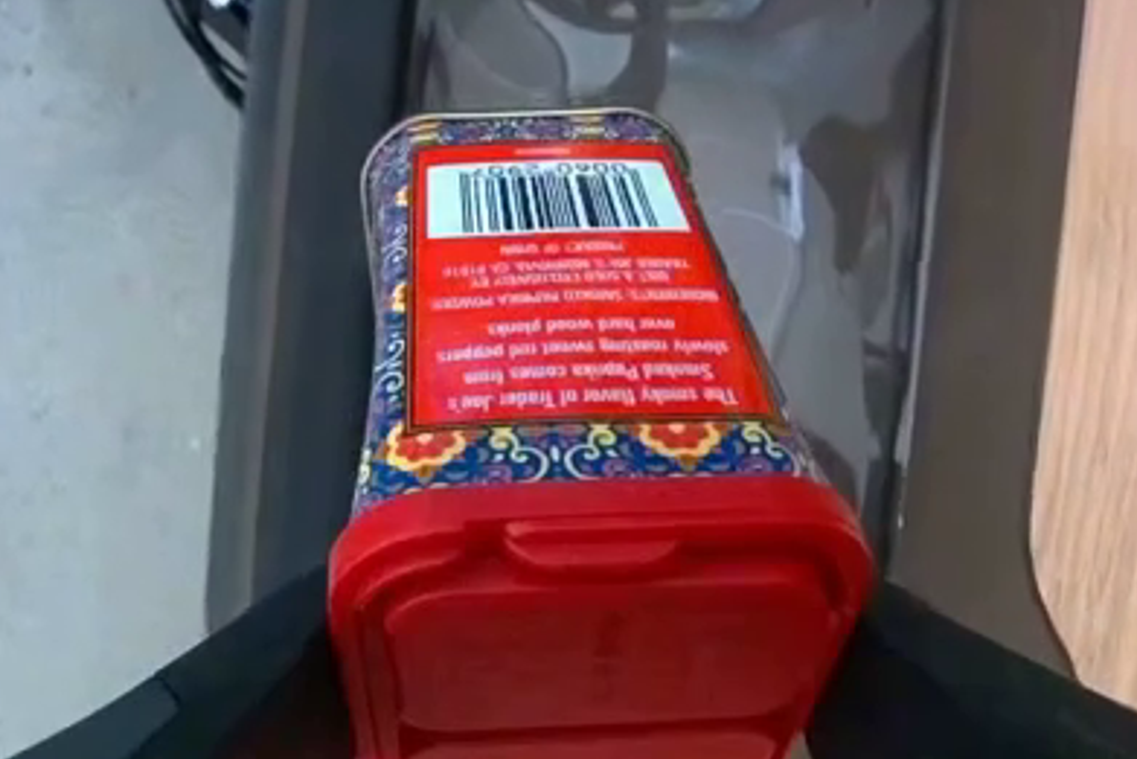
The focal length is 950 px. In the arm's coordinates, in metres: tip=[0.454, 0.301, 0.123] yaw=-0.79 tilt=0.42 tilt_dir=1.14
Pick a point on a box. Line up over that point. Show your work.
Box: at (574, 466)
Going straight down, the gripper lands at: (583, 609)
Error right in the picture ≈ 0.001 m
Error up in the picture ≈ 0.016 m
Picture right, in the arm's axes = (cos(yaw), sin(yaw)) = (cos(-0.79), sin(-0.79)) = (0.704, -0.710)
Picture up, in the arm's axes = (-sin(yaw), cos(yaw)) = (0.710, 0.704)
Move = error right × picture right + error up × picture up = 0.001 × (0.704, -0.710) + 0.016 × (0.710, 0.704) = (0.012, 0.011) m
Goal = tip + move = (0.454, 0.301) + (0.012, 0.011) = (0.466, 0.312) m
Distance to move = √(0.012² + 0.011²) = 0.016 m
Already lined up (within 0.02 m)? 0.016 < 0.02, so yes
